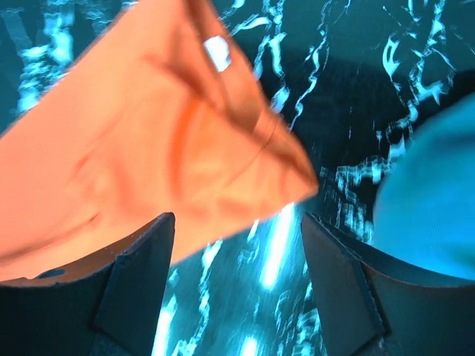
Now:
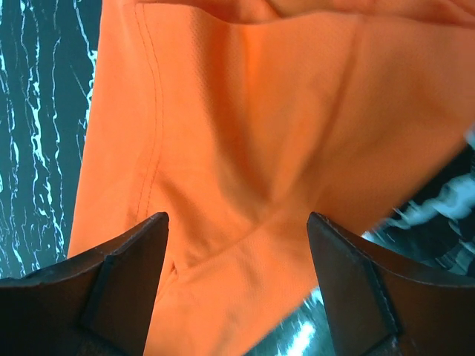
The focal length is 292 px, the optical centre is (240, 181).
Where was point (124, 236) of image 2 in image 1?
on the gripper
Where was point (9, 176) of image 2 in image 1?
out of view
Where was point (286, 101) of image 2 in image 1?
[181, 62]
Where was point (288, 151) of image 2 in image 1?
[187, 92]
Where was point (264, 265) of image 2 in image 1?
[184, 173]
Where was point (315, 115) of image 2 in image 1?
[198, 66]
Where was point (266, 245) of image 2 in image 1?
[183, 159]
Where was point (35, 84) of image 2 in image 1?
out of view
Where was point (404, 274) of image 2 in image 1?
on the gripper
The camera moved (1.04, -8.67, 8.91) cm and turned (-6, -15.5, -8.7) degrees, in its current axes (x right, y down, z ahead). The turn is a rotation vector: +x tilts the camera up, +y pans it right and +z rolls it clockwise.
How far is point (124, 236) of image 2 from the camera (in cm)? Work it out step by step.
In image 1: it moves with the camera, so can't triangulate
Depth ≈ 10.9 cm
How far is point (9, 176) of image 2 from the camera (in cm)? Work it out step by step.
In image 1: out of view, so can't triangulate
Depth ≈ 37.7 cm
